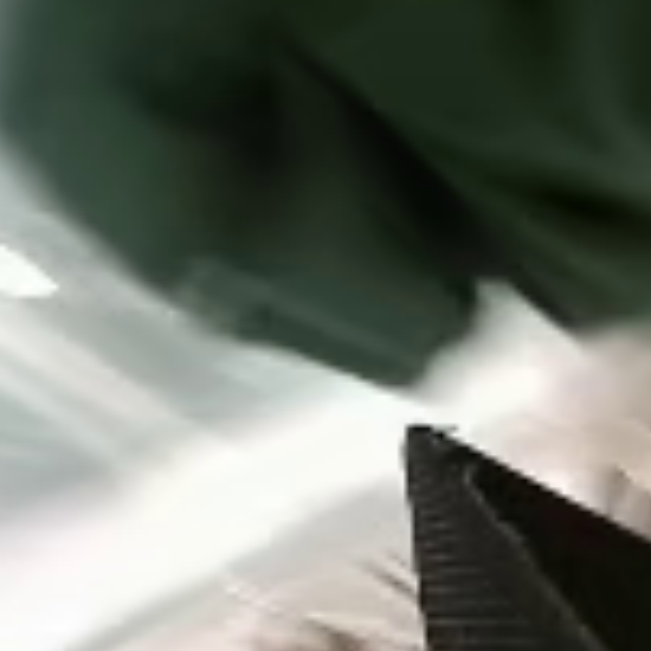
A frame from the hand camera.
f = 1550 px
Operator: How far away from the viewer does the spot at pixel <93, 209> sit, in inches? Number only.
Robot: 11.0
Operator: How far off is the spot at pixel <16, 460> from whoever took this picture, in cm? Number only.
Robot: 30.3
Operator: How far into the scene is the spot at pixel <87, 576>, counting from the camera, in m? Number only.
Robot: 0.339
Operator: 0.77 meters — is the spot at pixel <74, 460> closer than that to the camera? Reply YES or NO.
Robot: YES.
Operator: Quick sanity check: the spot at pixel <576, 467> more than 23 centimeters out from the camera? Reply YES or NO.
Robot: YES.
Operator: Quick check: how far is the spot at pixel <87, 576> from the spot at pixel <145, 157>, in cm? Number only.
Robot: 10.9
